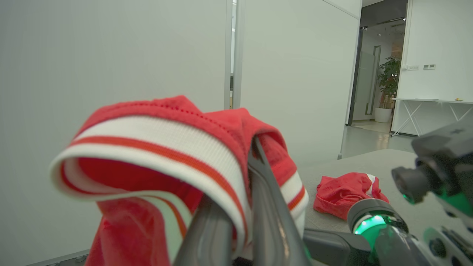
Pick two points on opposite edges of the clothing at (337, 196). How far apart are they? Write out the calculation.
Real span ≈ 16.9 cm
Opposite edges: (314, 200), (380, 191)
Span in pixels = √((380 − 314)² + (200 − 191)²) = 67 px
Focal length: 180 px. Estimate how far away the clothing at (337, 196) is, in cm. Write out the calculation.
Distance = focal length × real span ÷ span in pixels = 180 × 16.9 ÷ 67 = 45.4 cm
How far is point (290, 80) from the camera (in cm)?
99.4
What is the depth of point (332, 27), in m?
1.076
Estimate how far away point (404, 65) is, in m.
3.053
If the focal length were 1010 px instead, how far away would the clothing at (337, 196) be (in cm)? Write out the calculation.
Distance = focal length × real span ÷ span in pixels = 1010 × 16.9 ÷ 67 = 254.8 cm
